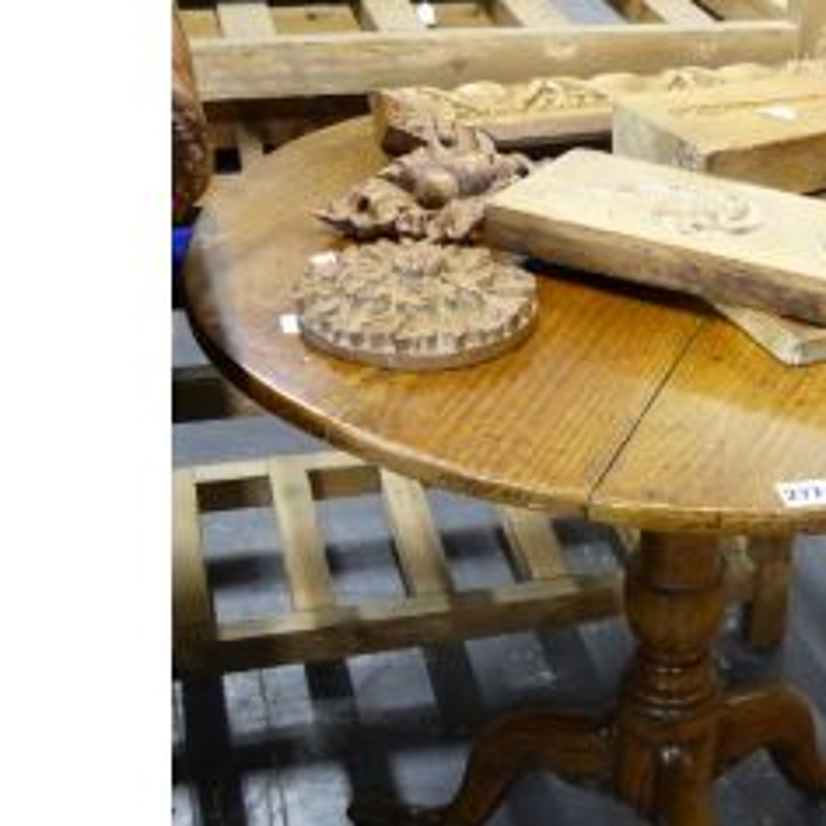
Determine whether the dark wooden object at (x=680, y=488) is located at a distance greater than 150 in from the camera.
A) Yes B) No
B)
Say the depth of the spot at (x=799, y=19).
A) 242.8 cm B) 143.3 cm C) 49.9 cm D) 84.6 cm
A)
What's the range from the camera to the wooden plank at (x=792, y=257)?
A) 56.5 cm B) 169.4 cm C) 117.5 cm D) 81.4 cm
B)
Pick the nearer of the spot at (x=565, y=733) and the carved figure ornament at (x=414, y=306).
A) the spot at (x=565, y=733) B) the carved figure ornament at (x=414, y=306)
B)
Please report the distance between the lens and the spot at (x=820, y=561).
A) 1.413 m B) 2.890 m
B)
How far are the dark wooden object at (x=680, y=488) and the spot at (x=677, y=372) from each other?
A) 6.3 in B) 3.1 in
A)
